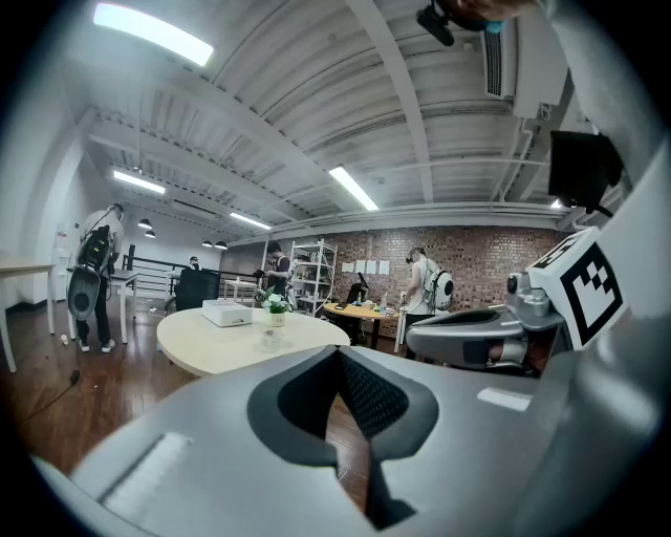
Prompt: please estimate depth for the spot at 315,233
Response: 431.1 cm.

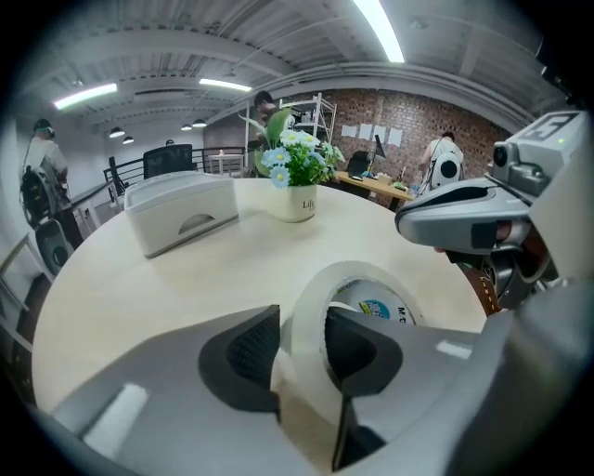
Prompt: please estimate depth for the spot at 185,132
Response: 330.1 cm.

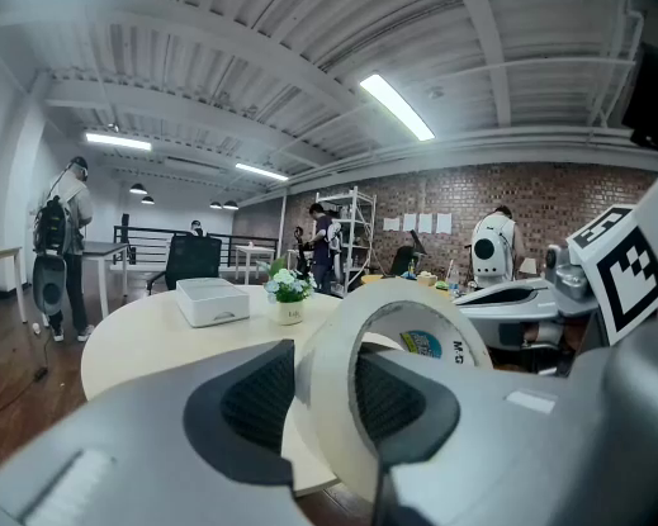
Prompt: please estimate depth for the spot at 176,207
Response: 444.6 cm.

